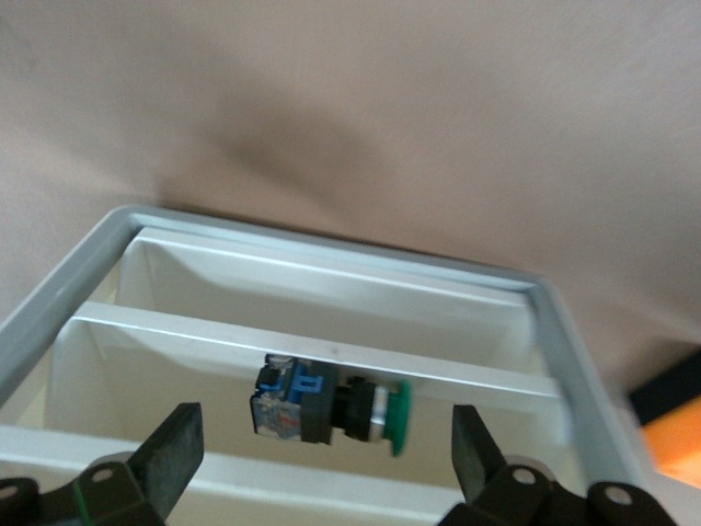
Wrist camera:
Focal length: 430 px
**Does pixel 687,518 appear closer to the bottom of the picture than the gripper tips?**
Yes.

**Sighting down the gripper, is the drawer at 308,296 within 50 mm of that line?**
Yes

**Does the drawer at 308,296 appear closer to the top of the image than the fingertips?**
Yes.

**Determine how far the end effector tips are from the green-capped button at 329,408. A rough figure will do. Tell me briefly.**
Around 40 mm to the green-capped button at 329,408.

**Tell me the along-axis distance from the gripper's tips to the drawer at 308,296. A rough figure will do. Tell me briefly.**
I'd say 119 mm.

